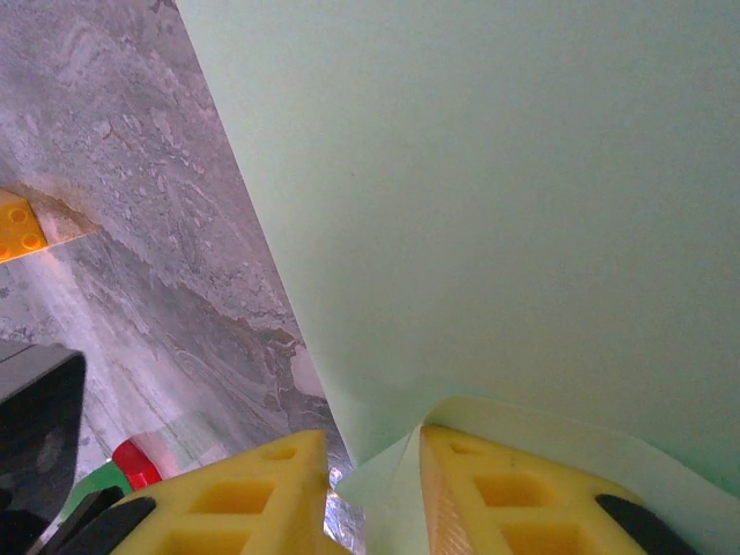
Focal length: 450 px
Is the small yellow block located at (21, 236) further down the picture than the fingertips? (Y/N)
N.
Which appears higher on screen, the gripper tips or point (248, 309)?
Point (248, 309).
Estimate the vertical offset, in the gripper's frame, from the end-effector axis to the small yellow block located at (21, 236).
2.0 centimetres down.
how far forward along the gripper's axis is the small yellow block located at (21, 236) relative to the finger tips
18.5 centimetres.
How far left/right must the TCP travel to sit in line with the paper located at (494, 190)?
1.5 centimetres right.
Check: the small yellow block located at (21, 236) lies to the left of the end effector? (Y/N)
Y.
